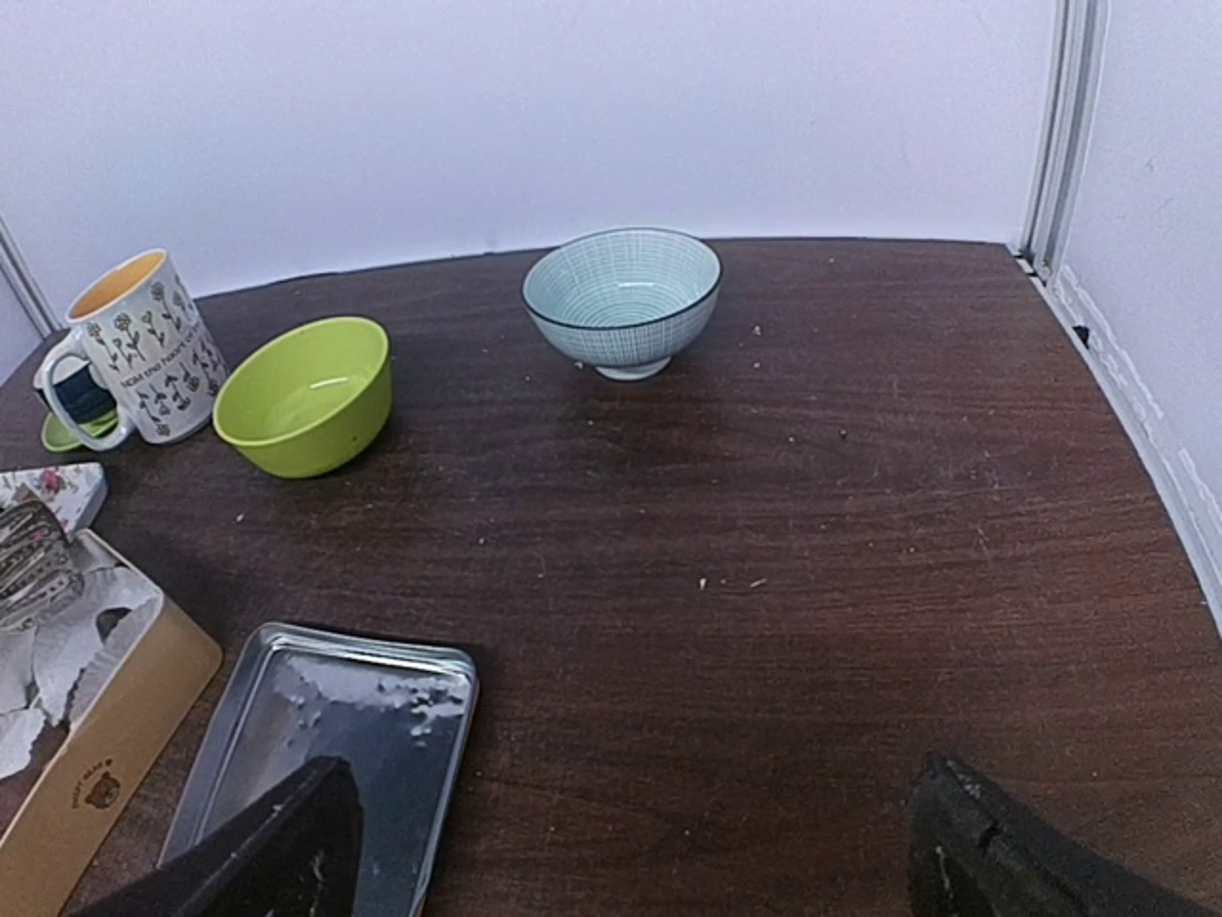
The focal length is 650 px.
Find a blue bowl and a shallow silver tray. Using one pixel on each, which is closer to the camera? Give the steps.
Blue bowl: at (621, 297), depth ≈ 39.3 cm
Shallow silver tray: at (379, 705), depth ≈ 24.2 cm
Depths: 24.2 < 39.3
Closer: shallow silver tray
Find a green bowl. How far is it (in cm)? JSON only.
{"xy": [302, 405], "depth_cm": 37.8}
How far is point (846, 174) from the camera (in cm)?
46.5
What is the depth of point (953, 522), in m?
0.273
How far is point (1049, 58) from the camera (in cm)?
36.0
